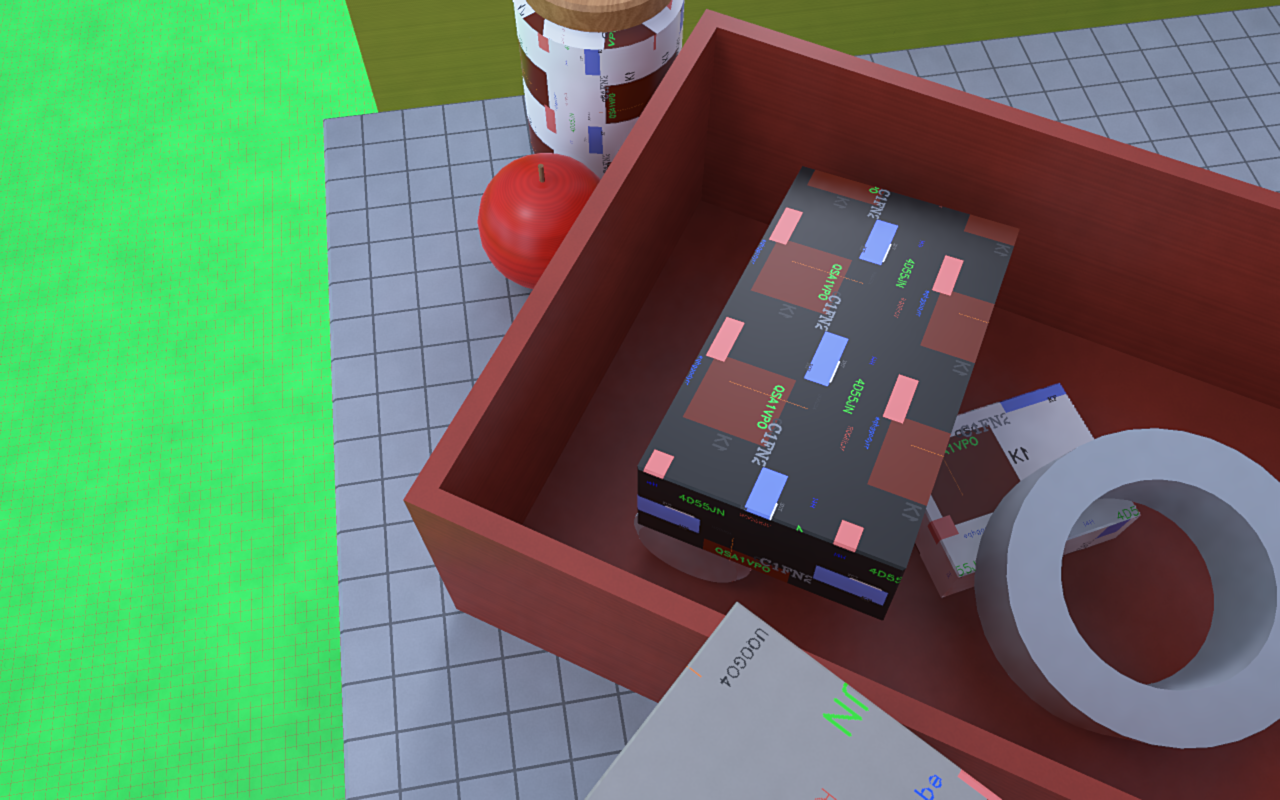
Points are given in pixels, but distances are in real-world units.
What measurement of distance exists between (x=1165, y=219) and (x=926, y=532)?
165 mm

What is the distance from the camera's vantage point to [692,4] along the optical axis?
34.77 inches

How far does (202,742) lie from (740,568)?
1.03 meters

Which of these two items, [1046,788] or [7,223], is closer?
[1046,788]

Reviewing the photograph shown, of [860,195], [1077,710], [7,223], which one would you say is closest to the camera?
[1077,710]

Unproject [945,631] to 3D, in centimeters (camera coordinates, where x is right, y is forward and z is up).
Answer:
(13.1, 44.3, -9.9)

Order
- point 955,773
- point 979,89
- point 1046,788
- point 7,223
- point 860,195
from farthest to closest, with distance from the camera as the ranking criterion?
1. point 7,223
2. point 979,89
3. point 860,195
4. point 1046,788
5. point 955,773

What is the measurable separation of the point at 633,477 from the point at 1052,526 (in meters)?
0.18

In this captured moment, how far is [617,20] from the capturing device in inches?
18.12

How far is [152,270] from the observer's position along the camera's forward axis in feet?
5.06

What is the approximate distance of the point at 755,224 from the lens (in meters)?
0.55

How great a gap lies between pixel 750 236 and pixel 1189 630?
276 mm

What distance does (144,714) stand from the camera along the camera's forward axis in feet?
4.04

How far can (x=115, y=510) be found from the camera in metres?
1.36

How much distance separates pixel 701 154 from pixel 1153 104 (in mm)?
281

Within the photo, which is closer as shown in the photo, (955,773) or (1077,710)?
(955,773)

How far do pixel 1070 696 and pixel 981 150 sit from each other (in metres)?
0.23

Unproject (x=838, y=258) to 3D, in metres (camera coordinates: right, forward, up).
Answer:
(0.081, 0.420, 0.058)

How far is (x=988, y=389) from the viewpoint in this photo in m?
0.50

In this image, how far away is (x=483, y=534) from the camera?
1.109 feet

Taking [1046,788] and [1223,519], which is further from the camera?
[1223,519]

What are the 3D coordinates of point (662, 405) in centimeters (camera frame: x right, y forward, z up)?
(1.1, 49.5, -0.3)

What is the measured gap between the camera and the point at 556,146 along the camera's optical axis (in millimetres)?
535
